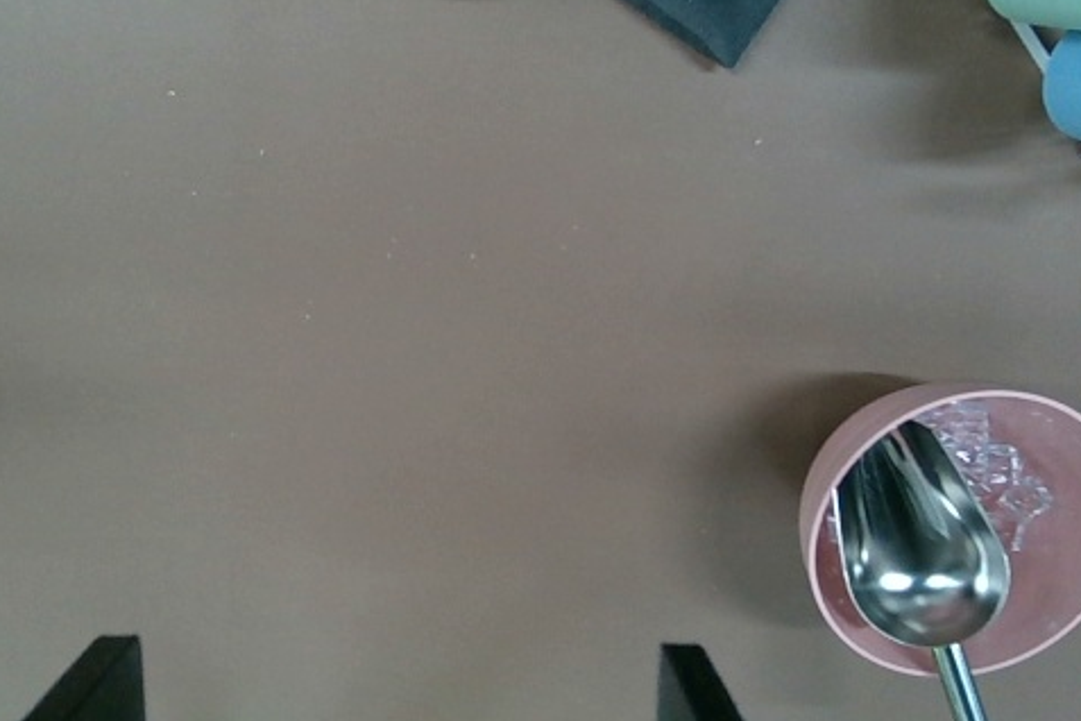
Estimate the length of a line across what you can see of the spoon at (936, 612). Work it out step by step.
Actual span ≈ 8.2 cm
Edge pixels: (895, 638), (1007, 569)
Apparent span = sqrt((1007 - 895)^2 + (638 - 569)^2) = 132 px
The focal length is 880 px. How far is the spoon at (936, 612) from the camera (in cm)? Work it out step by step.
Distance = focal length * actual span / apparent span = 880 * 8.2 / 132 = 54.7 cm
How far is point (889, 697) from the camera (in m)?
0.684
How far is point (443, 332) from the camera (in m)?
0.598
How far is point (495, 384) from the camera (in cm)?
60.9
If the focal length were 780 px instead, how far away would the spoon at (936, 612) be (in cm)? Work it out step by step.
Distance = focal length * actual span / apparent span = 780 * 8.2 / 132 = 48.5 cm
